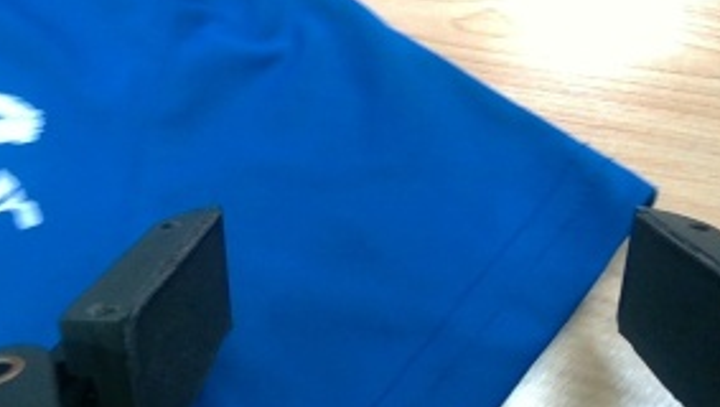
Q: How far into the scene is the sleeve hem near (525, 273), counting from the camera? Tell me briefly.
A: 11.9 centimetres from the camera.
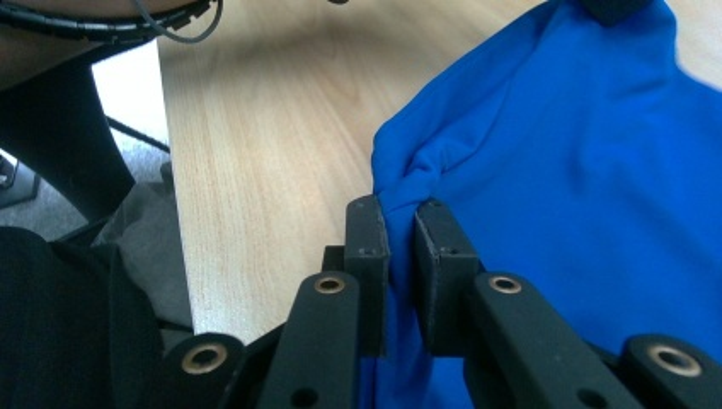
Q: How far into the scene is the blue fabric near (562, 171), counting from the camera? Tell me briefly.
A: 14.6 centimetres from the camera.
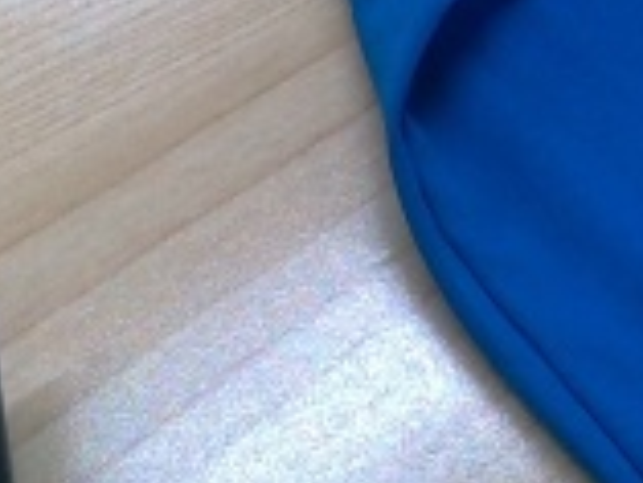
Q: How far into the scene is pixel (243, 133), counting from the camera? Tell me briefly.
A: 12.0 centimetres from the camera.
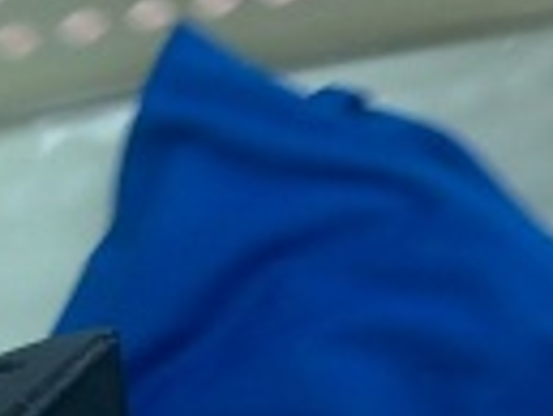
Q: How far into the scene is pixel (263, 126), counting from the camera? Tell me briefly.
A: 22.4 centimetres from the camera.
